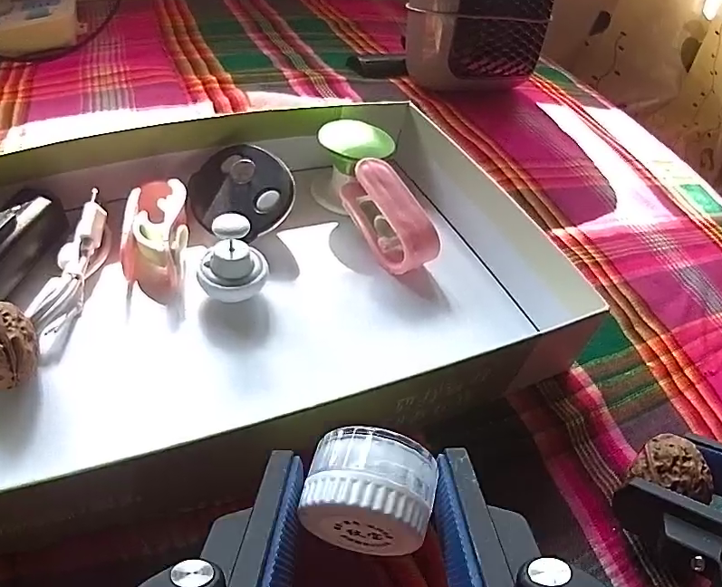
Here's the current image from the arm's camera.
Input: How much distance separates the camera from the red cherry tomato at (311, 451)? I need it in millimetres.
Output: The camera can't see the red cherry tomato from here.
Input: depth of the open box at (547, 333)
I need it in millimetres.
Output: 170mm
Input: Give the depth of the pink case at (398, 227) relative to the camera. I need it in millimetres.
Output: 214mm
